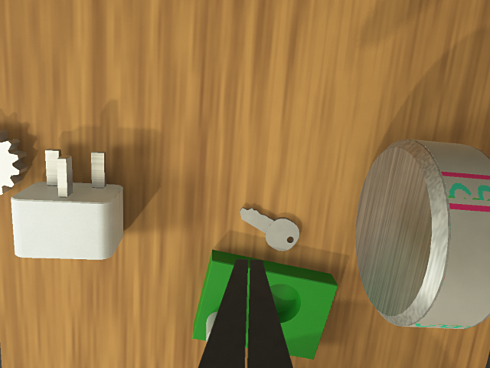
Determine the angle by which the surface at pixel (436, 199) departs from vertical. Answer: 34 degrees
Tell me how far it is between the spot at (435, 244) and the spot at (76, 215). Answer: 15.1 cm
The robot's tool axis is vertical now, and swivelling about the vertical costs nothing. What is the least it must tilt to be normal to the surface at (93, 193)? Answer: 90 degrees
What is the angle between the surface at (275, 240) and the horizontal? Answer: 0 degrees
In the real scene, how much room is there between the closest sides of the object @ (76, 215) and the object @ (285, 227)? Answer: 6.2 cm
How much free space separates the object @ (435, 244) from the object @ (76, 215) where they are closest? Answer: 12.7 cm
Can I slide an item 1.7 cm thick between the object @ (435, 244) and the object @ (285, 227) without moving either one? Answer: yep
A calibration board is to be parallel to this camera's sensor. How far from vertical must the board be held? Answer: 75 degrees
